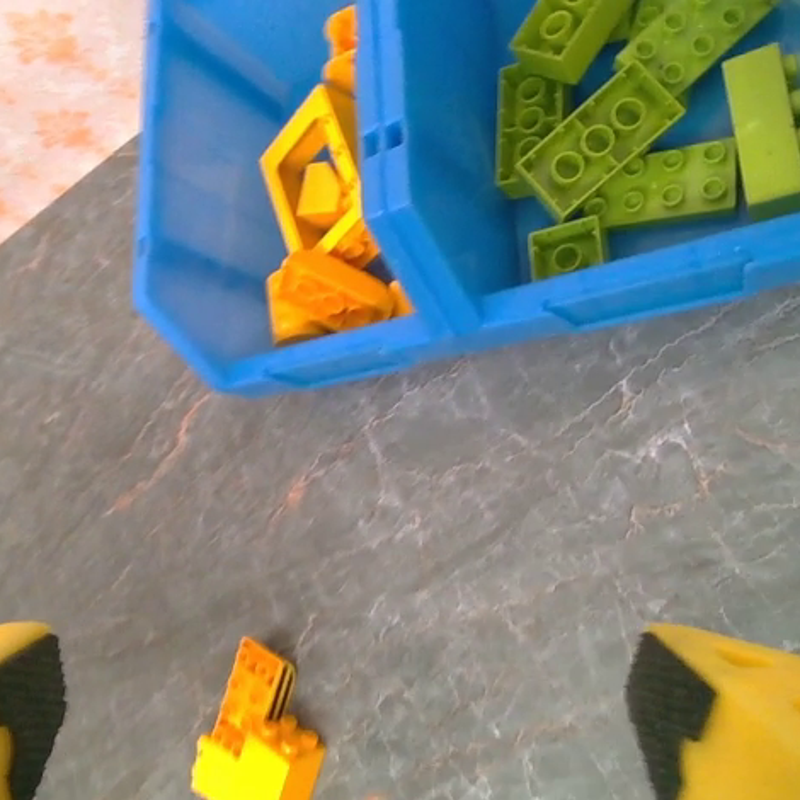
Query: If you stood opposite the camera facing the lens, which side is the lime green lego brick at (630, 111) on, right or left?
Result: left
Query: If the image were flipped top to bottom before planning, on which side, right or left, would the blue bin at (232, 63) appear?
Result: left
Query: Suppose a sheet of paper hides the photo's right half. Would most of the lime green lego brick at (630, 111) be hidden?
Result: yes
